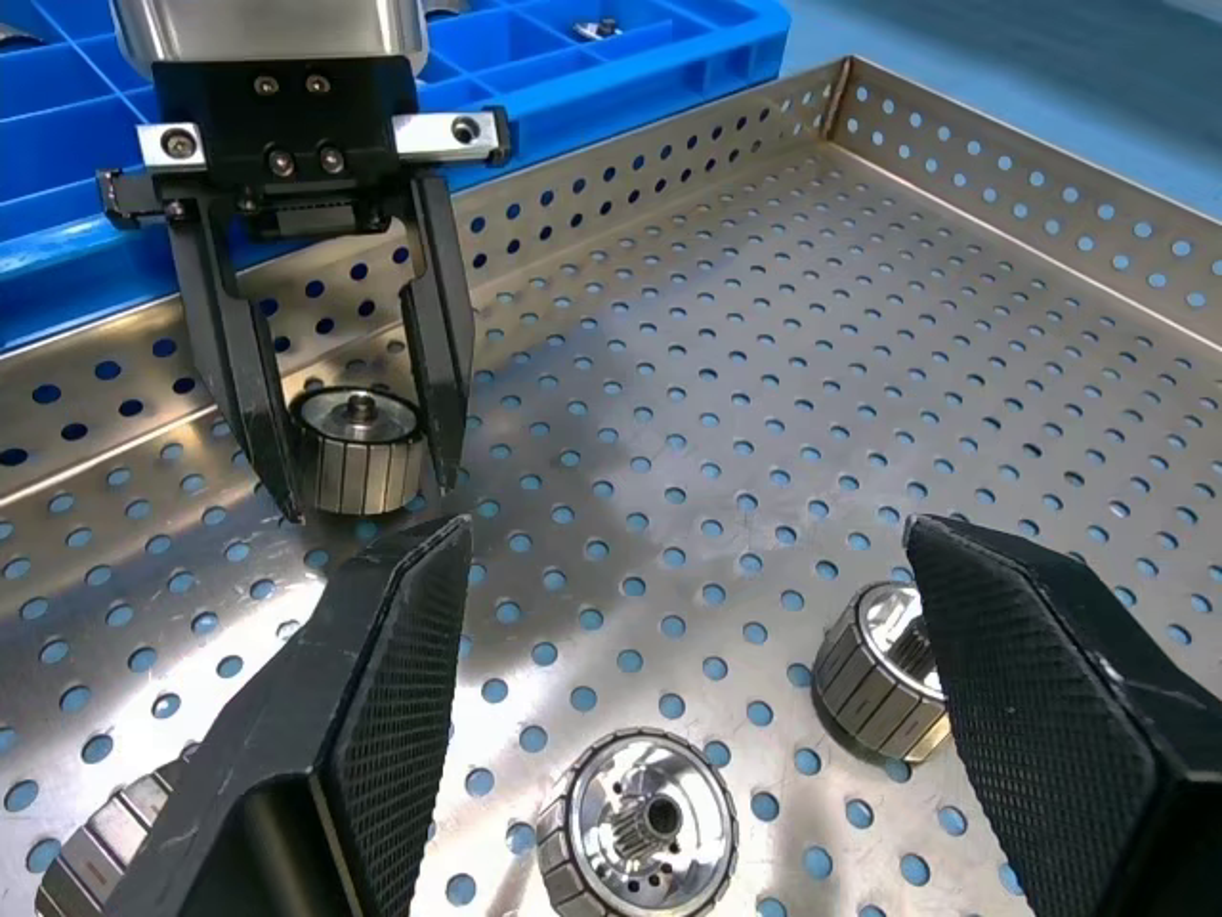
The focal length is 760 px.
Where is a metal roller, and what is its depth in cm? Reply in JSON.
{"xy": [358, 434], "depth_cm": 19.9}
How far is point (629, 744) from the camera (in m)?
0.17
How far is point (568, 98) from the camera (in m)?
0.27
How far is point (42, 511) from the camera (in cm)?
20.7
